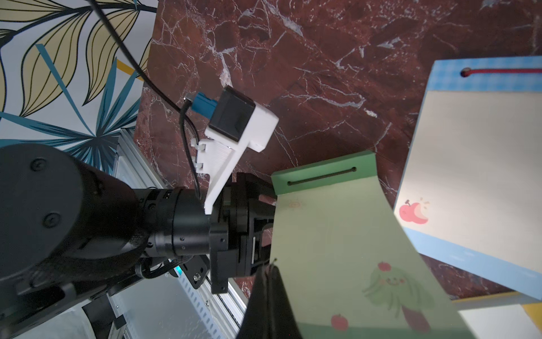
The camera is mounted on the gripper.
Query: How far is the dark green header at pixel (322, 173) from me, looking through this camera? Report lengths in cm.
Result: 17.6 cm
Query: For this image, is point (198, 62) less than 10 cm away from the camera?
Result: No
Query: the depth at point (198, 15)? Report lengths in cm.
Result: 29.7 cm
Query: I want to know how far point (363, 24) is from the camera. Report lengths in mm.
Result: 180 mm
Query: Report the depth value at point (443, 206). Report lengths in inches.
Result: 6.0 in
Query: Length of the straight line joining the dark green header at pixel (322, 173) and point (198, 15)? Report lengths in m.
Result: 0.301 m
